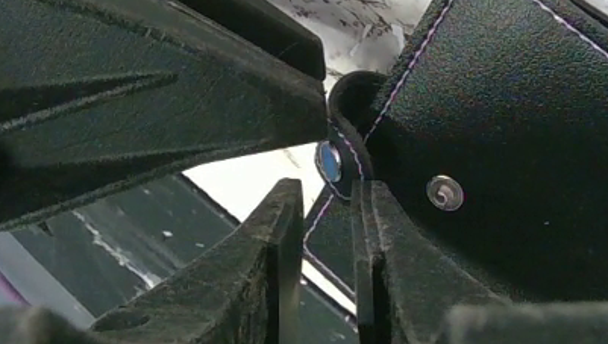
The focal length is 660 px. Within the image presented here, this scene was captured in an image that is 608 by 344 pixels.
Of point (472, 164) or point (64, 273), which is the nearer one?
point (472, 164)

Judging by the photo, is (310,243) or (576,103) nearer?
(576,103)

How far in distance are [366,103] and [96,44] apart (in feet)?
0.229

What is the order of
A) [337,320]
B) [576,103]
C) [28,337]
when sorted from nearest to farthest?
[28,337], [576,103], [337,320]

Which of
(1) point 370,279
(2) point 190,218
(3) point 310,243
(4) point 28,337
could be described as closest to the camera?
(4) point 28,337

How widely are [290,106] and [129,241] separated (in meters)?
0.176

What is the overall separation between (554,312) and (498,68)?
10.3cm

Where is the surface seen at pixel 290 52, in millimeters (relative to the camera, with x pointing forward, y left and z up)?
(154, 3, 28)

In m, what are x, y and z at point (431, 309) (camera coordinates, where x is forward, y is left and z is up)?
(0.076, -0.015, -0.016)

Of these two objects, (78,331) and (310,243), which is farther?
(310,243)

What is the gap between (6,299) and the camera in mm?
404

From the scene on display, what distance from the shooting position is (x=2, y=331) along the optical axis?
35mm

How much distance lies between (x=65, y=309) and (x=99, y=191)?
247 millimetres

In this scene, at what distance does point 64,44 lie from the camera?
124 millimetres

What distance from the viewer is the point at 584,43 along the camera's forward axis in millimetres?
117

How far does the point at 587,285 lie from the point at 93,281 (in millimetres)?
251

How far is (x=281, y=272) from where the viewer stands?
101 mm

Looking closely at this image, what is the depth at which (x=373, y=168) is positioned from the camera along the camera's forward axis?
15.6 cm

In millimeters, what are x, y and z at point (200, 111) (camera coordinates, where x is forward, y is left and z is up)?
(138, 21, 13)

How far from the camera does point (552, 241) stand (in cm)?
13.9

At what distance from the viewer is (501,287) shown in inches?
5.96

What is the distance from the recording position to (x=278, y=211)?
119mm
